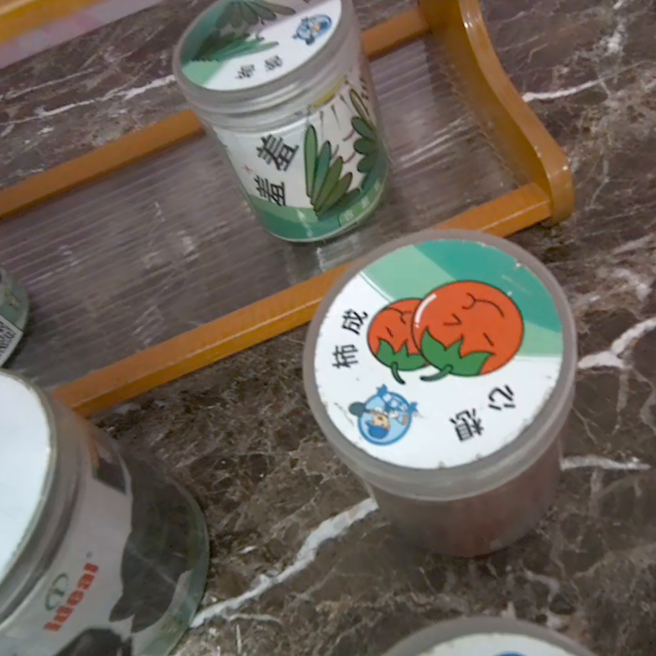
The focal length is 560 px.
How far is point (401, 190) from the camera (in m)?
0.321
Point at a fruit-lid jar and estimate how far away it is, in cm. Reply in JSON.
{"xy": [437, 349], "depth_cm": 17.4}
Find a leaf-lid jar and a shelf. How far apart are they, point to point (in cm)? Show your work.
Leaf-lid jar: at (278, 97), depth ≈ 23.6 cm
Shelf: at (458, 34), depth ≈ 31.6 cm
Difference in the image plane ≈ 10.8 cm
Depth difference = 31.6 − 23.6 = 8.0 cm
Distance = √(difference in the image plane² + depth difference²) = √(10.8² + 8.0²) = 13.4 cm
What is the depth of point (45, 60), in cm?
51.0
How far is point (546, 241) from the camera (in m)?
0.294
